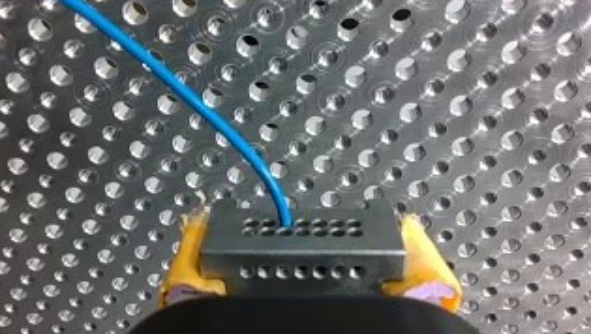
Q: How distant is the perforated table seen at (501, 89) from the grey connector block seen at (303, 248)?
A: 148 mm
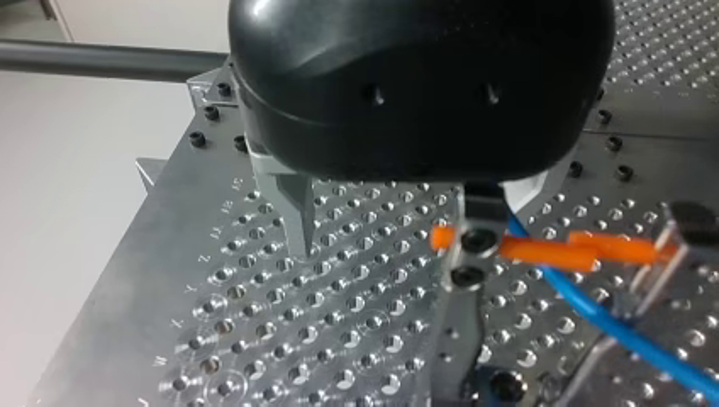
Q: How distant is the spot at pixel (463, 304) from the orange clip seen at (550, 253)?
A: 13 mm
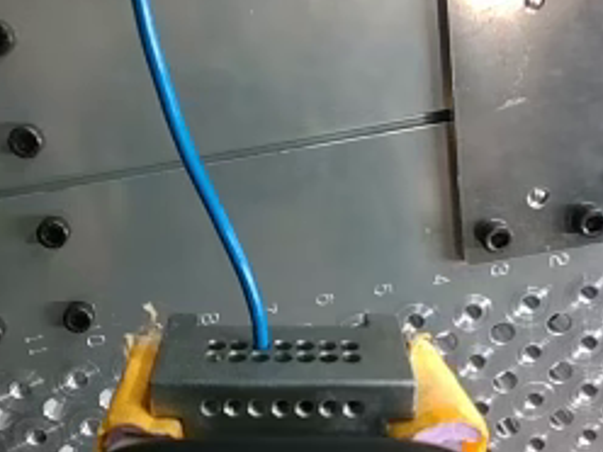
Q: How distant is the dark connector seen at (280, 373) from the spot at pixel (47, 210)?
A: 145 mm
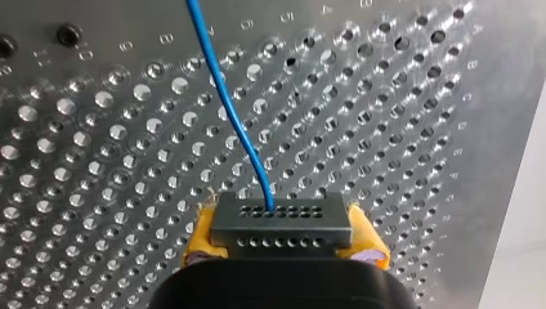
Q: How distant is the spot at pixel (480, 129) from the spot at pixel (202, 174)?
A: 180 mm
